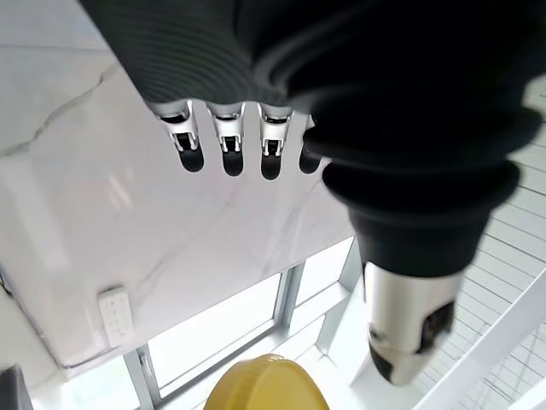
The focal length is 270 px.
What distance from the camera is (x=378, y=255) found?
0.06 metres

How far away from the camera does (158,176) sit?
1.984 feet

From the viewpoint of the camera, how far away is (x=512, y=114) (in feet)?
0.16

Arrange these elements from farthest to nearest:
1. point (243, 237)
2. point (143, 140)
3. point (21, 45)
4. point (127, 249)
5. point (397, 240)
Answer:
point (243, 237)
point (127, 249)
point (143, 140)
point (21, 45)
point (397, 240)

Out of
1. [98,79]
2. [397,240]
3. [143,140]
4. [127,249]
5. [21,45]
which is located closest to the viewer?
[397,240]

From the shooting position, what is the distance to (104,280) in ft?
2.11

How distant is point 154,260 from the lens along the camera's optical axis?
0.71m

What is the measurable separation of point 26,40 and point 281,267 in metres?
1.00

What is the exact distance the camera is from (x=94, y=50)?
439 mm

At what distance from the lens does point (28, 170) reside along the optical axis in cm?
45.9

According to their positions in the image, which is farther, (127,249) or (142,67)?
(127,249)

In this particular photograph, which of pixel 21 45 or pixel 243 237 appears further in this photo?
pixel 243 237

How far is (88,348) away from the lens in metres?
0.71

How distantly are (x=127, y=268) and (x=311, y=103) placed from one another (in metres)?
0.73

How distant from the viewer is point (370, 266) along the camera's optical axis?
0.07 metres

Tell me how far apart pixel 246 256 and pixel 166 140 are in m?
0.50

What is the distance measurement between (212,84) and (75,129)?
1.766 feet

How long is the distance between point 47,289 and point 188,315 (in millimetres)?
420

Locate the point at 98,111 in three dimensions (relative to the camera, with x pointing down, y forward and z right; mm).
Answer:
(-201, 482, -325)

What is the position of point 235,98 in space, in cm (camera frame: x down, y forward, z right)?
(-3.9, 8.3, -1.3)

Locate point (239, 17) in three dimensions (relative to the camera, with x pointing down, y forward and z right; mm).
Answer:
(-41, 53, -7)

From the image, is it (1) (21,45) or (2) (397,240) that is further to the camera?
(1) (21,45)

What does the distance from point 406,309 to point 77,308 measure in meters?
0.79
